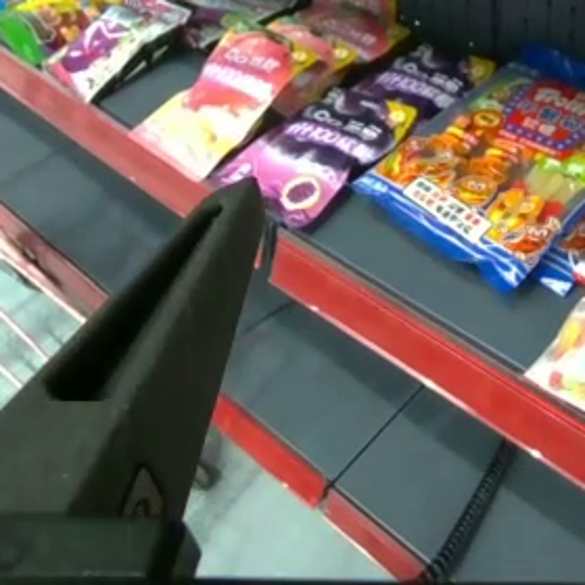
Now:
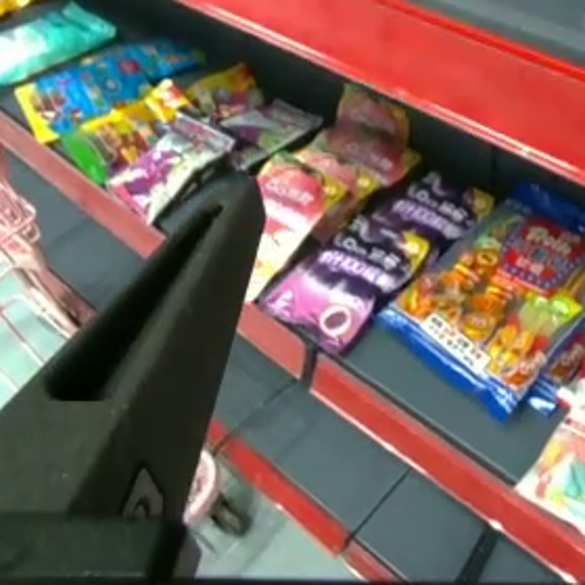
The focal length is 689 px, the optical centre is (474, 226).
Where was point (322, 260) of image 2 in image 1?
[288, 131]
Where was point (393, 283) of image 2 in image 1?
[373, 154]
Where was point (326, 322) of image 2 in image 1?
[290, 195]
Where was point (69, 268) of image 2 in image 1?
[27, 203]
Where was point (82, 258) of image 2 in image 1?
[43, 192]
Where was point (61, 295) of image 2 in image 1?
[17, 234]
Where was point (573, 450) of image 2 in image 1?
out of view
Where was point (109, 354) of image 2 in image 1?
on the gripper
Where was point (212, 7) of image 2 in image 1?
out of view
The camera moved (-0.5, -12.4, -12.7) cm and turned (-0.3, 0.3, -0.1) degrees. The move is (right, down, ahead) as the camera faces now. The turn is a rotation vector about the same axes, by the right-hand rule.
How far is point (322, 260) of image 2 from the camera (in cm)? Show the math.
Match in image 1: (288, 131)
Lens distortion: small
With the camera's turn undone = (288, 131) rotated by (0.3, -0.3, 0.1) degrees = (284, 127)
Shift in y = 127 - 260 = -133 px
Pixels from centre = 127 - 226 = -99 px
Depth = (focal length * move down - pixels from centre * move ahead) / shift = (689 * (-12.4) - (-99) * (-12.7)) / (-133) = (-8543.6 - 1257.3) / (-133) = -9800.9 / (-133) = 73.7 cm
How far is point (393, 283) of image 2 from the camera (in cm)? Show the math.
Match in image 1: (373, 154)
Lens distortion: small
With the camera's turn undone = (373, 154) rotated by (0.3, -0.3, 0.1) degrees = (369, 150)
Shift in y = 150 - 283 = -133 px
Pixels from centre = 150 - 226 = -76 px
Depth = (focal length * move down - pixels from centre * move ahead) / shift = (689 * (-12.4) - (-76) * (-12.7)) / (-133) = (-8543.6 - 965.2) / (-133) = -9508.8 / (-133) = 71.5 cm
